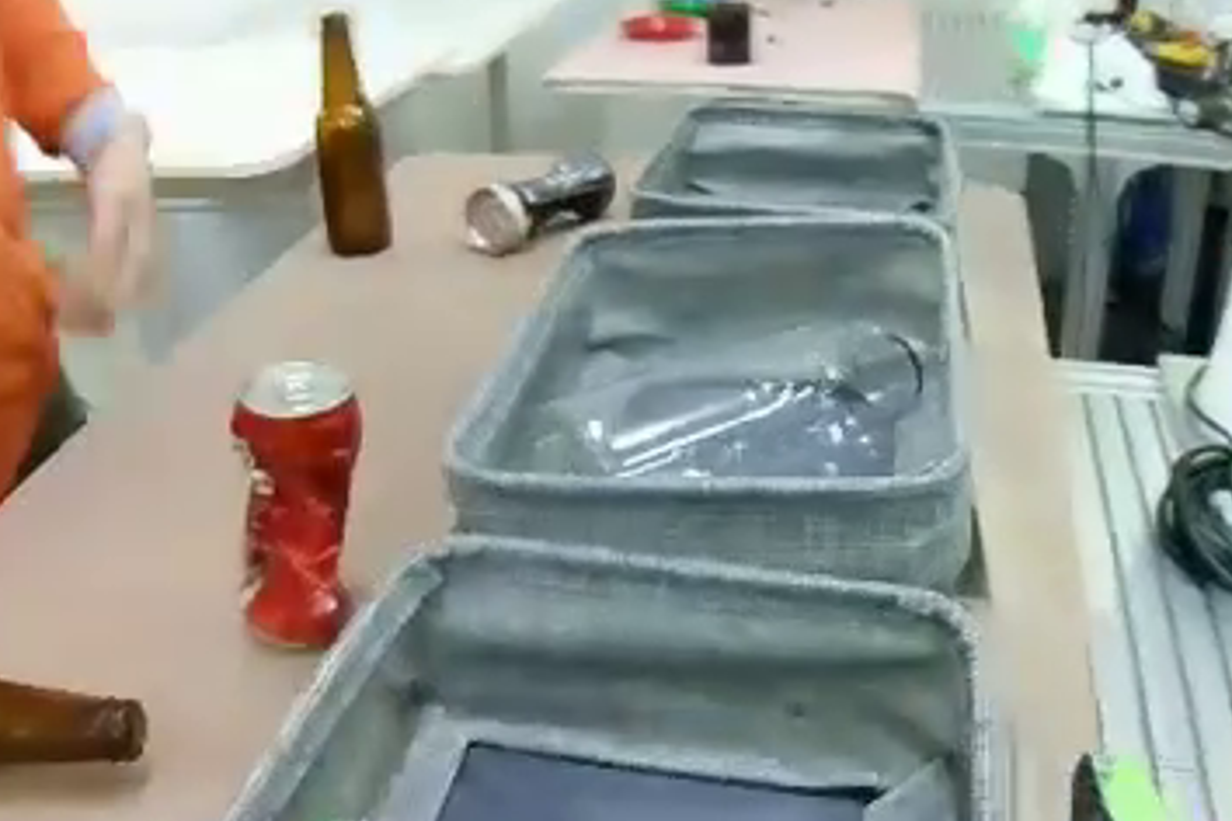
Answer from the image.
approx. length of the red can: 12.6 cm
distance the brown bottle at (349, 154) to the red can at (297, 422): 50.2 cm
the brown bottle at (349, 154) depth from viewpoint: 93.0 cm
